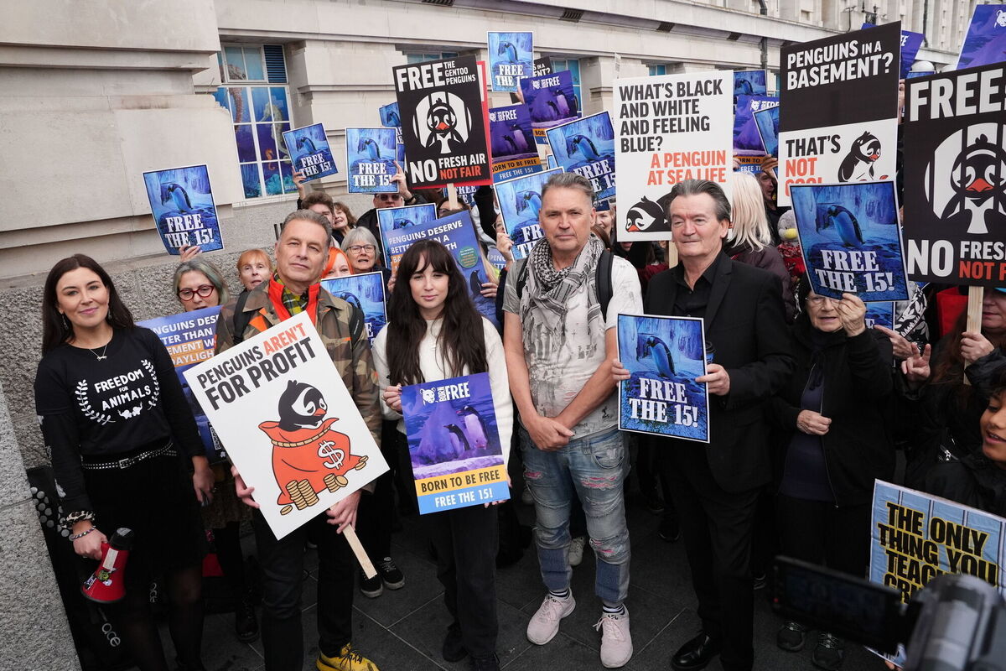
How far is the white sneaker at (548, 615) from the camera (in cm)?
270.4
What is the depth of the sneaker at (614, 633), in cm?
256.7
